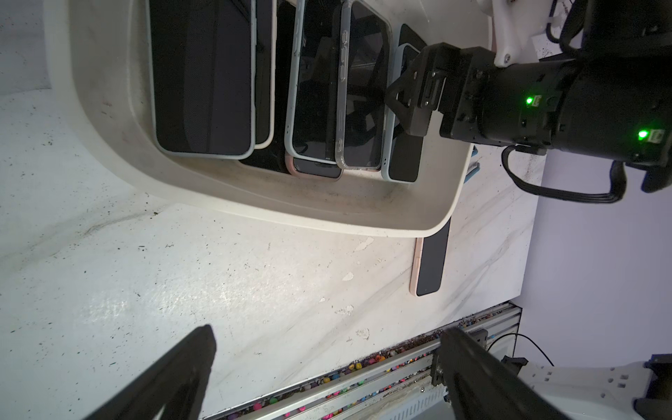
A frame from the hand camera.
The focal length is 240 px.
Q1. Estimate the distance from the camera to point (x=537, y=315). Report lengths in cm. No need to be exact.
A1. Approx. 65 centimetres

Q2. Find the difference in distance from the camera, point (x=378, y=284) versus point (x=397, y=103). Report lengths in cm. No need to be exact.
A2. Approx. 10 centimetres

Q3. depth of point (x=409, y=367)
Report lengths in cm. No need to be exact.
A3. Approx. 43 centimetres

